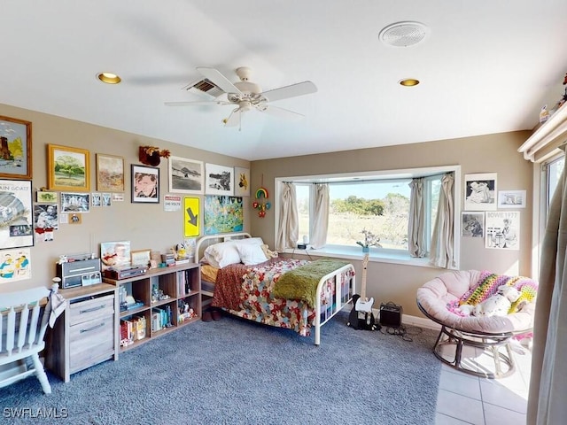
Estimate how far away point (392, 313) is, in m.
3.427
